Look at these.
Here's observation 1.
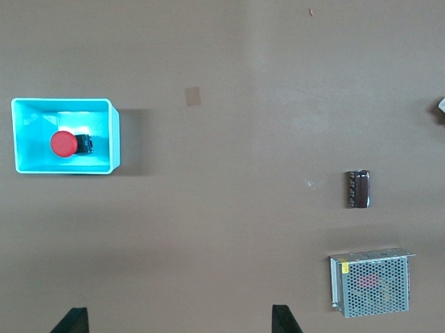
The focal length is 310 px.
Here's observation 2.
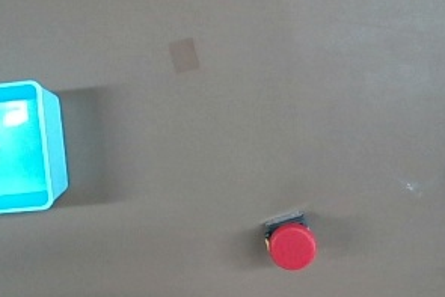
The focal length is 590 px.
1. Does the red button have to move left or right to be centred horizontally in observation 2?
left
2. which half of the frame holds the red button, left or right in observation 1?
left
